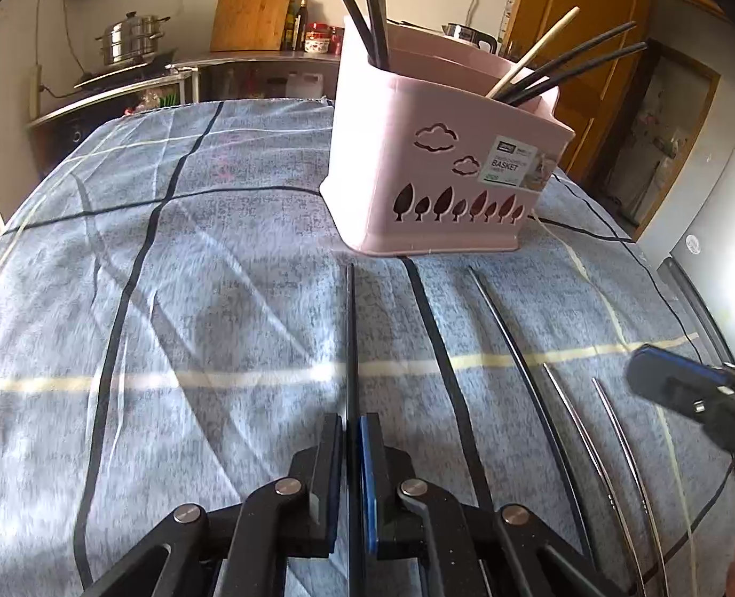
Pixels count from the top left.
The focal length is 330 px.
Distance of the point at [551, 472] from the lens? I'd estimate 5 inches.
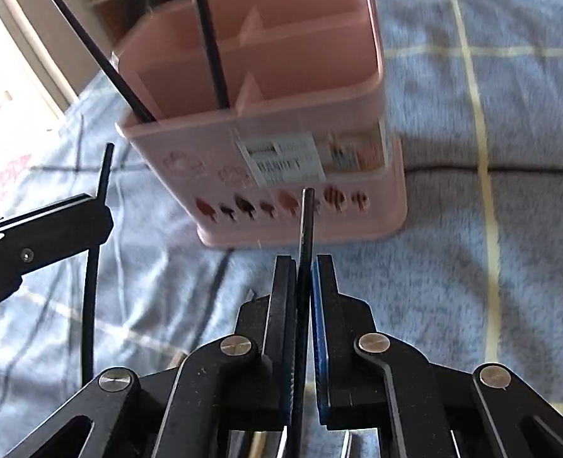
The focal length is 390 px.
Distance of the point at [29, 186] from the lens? I'd estimate 16 inches.
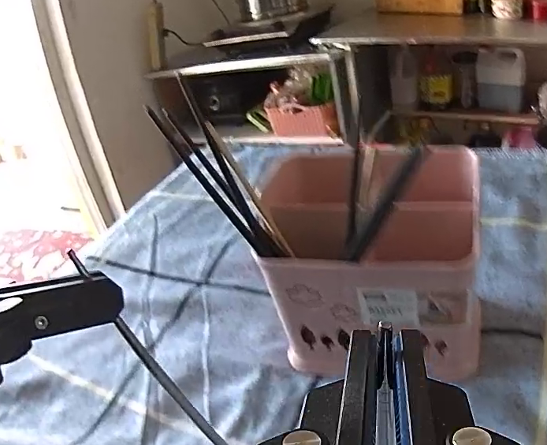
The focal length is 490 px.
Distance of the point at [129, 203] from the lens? I'd estimate 66 inches.
